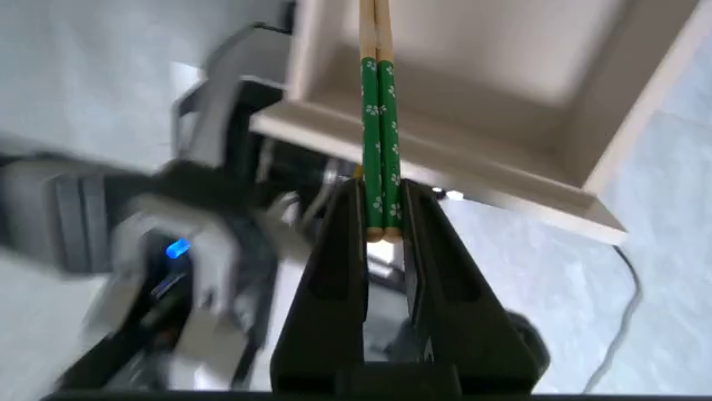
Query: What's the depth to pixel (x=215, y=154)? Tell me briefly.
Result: It's about 736mm away.
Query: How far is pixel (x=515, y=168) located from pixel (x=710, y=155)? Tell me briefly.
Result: I'd say 629mm.
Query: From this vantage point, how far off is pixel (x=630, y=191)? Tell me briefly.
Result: I'd estimate 794mm.
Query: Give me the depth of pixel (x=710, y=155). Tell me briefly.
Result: Estimated at 724mm.
